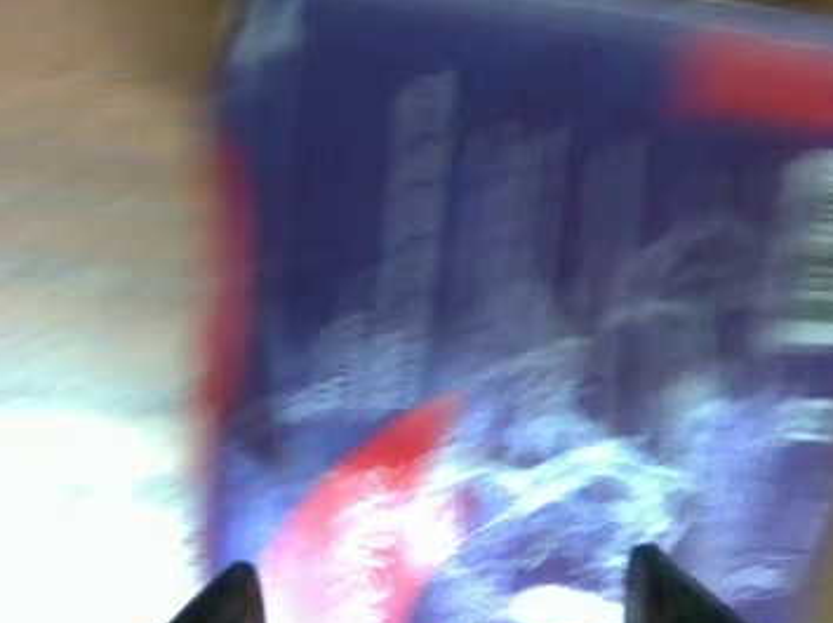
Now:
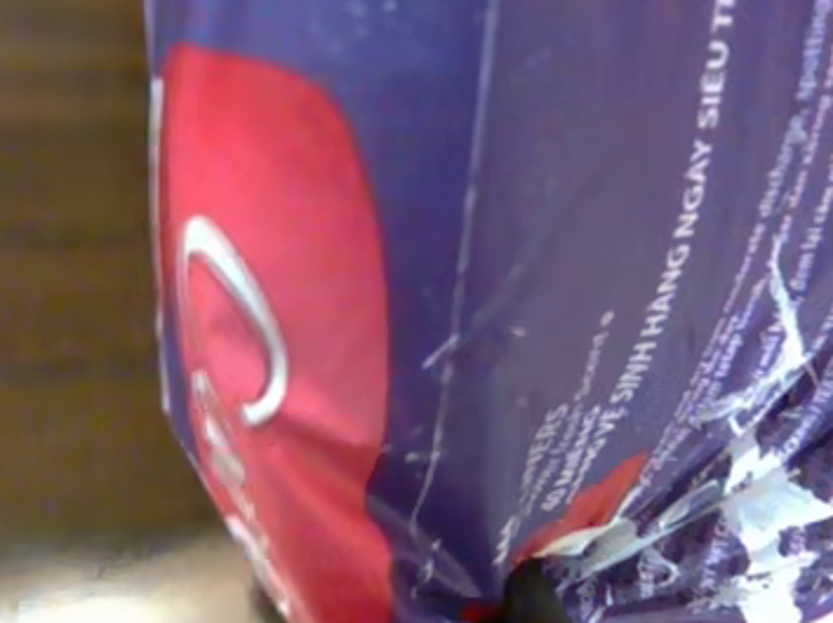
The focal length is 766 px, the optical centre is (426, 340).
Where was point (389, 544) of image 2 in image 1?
moved
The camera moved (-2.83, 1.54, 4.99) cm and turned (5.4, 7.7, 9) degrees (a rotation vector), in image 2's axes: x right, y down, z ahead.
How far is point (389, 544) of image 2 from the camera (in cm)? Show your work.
In image 1: it moved, so can't triangulate
Estimated depth ≈ 7.5 cm
